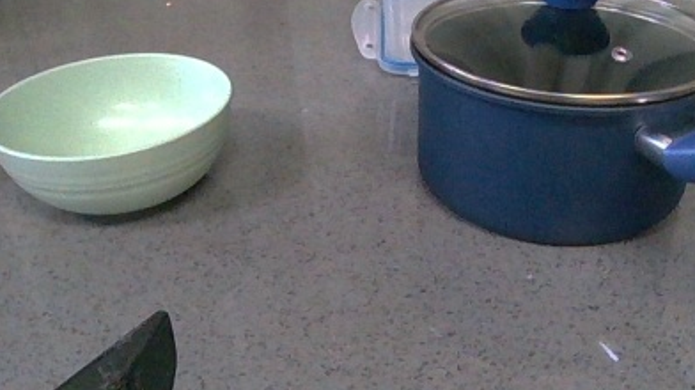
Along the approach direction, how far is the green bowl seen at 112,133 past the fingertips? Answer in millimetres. 327 mm
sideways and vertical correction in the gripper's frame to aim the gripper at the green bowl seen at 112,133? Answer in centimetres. left: 19.0 cm, down: 13.5 cm
